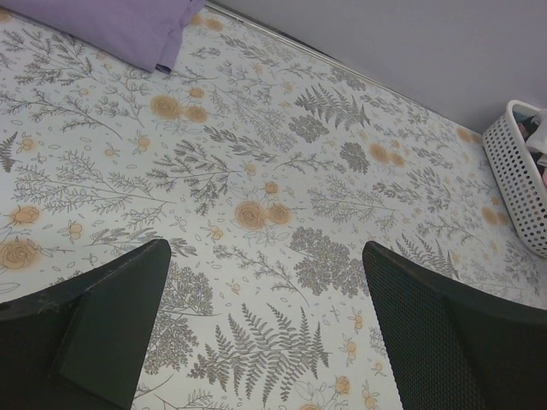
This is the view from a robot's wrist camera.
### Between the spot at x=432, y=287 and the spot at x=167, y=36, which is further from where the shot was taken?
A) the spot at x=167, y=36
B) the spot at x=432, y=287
A)

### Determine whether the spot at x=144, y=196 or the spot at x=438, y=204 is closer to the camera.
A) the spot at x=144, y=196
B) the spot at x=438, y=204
A)

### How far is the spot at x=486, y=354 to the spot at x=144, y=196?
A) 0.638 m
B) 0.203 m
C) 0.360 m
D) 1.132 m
C)

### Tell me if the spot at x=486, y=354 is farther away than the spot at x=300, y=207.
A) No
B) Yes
A)

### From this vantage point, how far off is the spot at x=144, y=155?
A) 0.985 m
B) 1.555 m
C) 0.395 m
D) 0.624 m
C)

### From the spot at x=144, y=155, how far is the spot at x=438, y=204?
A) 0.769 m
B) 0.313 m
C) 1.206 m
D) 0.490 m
D)

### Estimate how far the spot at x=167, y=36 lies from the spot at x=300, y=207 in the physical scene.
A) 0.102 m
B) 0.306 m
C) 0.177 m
B)

